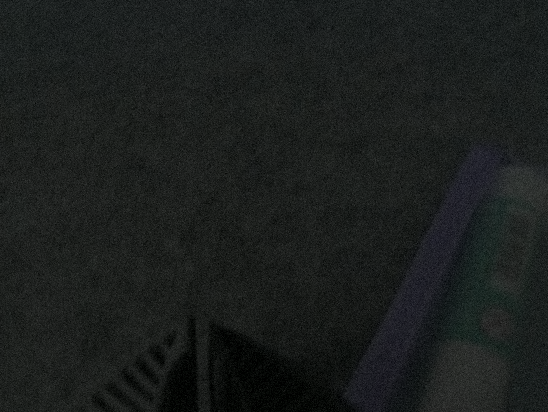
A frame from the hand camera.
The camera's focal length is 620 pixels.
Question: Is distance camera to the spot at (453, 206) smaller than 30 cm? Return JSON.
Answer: {"estimate": true}

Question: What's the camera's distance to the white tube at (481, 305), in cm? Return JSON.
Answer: {"estimate_cm": 18.2}

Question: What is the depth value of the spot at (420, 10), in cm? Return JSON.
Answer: {"estimate_cm": 27.4}

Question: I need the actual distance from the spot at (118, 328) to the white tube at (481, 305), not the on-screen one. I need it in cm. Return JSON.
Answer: {"estimate_cm": 11.5}

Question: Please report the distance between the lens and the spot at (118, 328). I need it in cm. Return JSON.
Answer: {"estimate_cm": 20.4}

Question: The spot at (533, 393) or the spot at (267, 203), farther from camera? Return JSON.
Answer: {"estimate": "spot at (267, 203)"}

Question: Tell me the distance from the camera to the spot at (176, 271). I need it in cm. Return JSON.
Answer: {"estimate_cm": 21.4}

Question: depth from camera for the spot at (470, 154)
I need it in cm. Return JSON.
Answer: {"estimate_cm": 22.0}

